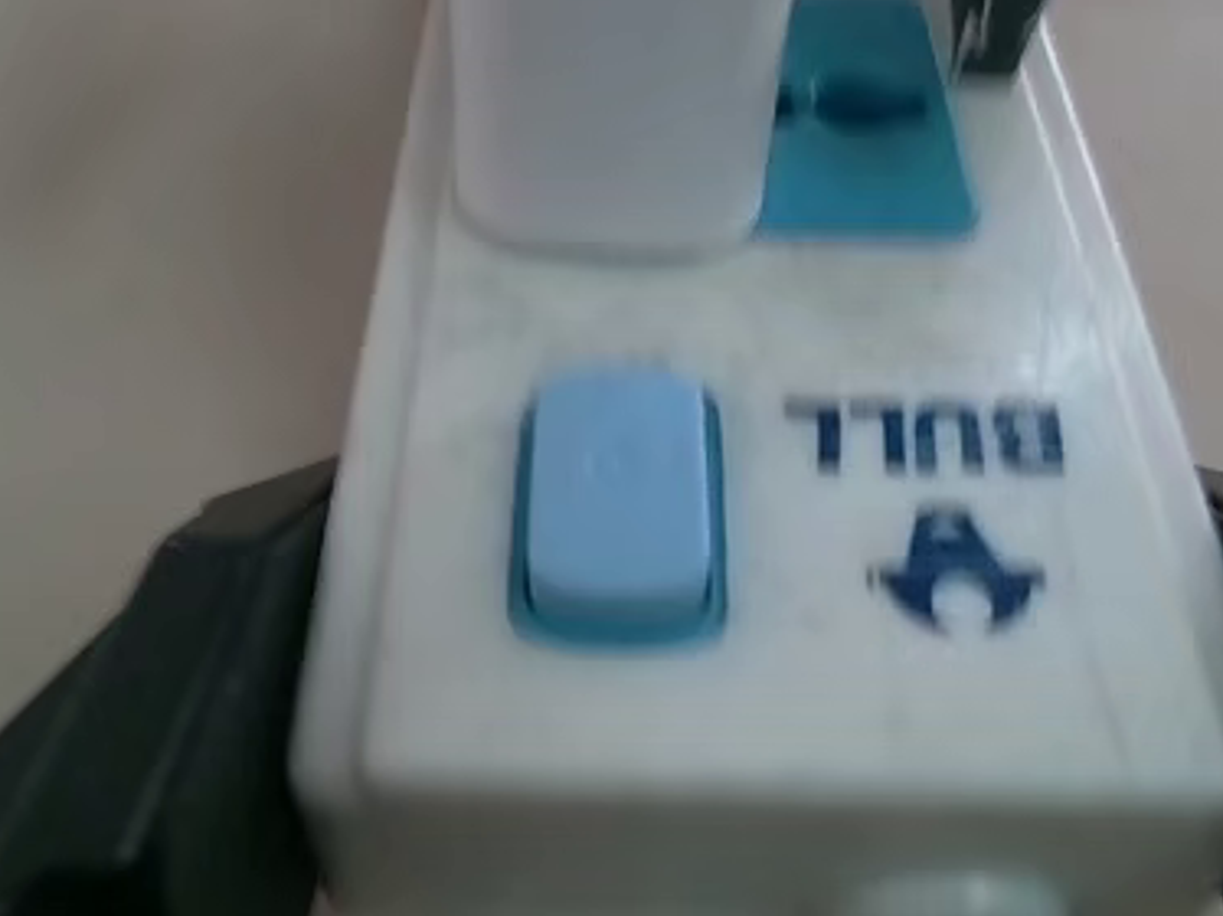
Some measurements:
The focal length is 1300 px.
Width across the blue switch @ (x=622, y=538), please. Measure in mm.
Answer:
The blue switch @ (x=622, y=538): about 12 mm.
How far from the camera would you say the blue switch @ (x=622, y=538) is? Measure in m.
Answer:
It's about 0.08 m away.
